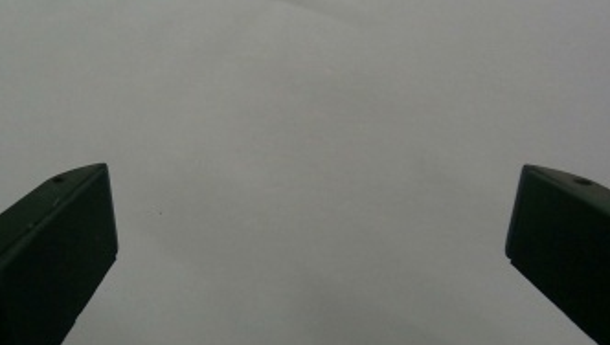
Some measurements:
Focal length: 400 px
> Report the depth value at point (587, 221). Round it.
Approximately 8 cm.
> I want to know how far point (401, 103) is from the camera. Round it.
It's 20 cm away.
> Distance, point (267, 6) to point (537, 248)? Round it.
Estimated: 20 cm.
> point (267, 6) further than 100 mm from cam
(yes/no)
yes
